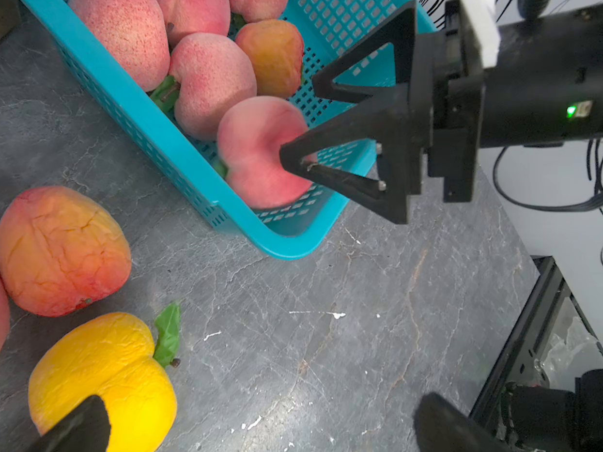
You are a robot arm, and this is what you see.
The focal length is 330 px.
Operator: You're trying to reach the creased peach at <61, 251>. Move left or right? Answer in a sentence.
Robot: In the photo, the creased peach at <61, 251> is found to the left of the gripper.
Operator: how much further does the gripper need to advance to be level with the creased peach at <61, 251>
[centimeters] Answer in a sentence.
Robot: Along where the gripper points, the separation between its tips and the creased peach at <61, 251> is 8.9 cm.
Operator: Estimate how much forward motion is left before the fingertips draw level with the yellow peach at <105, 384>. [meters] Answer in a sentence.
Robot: Along the gripper's pointing direction, the yellow peach at <105, 384> lies ahead of the fingertips by 0.050 m.
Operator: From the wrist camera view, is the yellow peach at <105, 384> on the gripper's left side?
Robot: Yep.
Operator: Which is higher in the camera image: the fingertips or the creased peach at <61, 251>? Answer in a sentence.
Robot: The creased peach at <61, 251> is higher in the camera image.
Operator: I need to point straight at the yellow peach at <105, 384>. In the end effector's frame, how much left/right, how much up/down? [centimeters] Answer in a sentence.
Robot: The in-plane displacement from the gripper axis to the yellow peach at <105, 384> amounts to 7.8 cm to the left and 5.3 cm down.
